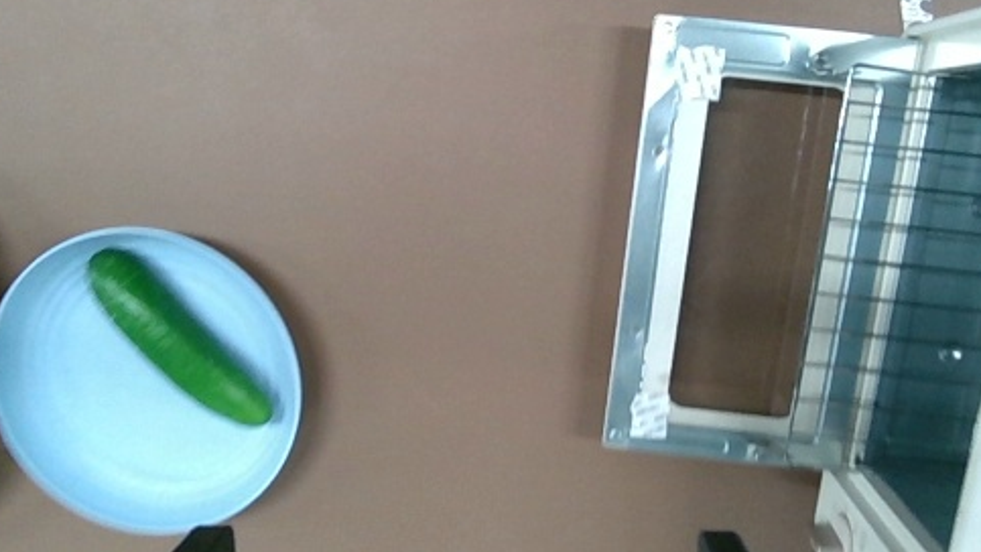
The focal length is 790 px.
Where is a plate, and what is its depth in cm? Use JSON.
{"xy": [100, 429], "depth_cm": 57.9}
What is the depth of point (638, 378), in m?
0.530
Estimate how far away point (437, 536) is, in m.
0.595
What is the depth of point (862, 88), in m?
0.483
